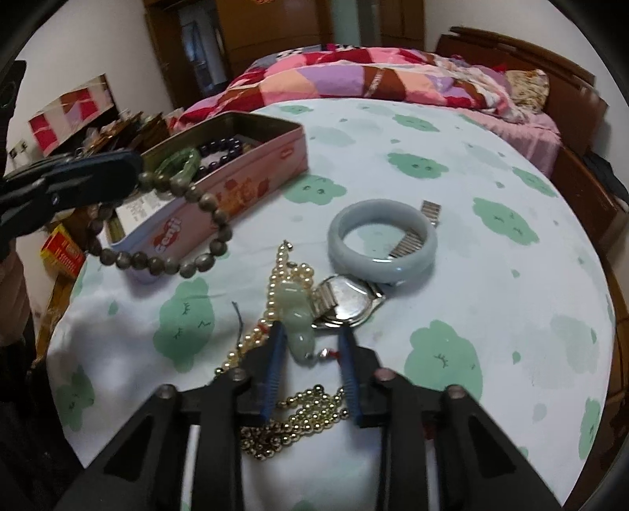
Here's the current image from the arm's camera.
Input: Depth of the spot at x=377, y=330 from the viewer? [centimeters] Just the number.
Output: 12.4
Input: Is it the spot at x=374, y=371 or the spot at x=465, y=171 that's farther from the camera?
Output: spot at x=465, y=171
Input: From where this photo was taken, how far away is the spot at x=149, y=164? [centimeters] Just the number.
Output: 22.1
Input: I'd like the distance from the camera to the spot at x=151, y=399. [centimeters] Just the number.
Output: 6.0
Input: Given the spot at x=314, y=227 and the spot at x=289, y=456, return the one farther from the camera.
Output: spot at x=314, y=227
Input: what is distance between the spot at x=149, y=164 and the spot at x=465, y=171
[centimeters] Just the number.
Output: 35.4
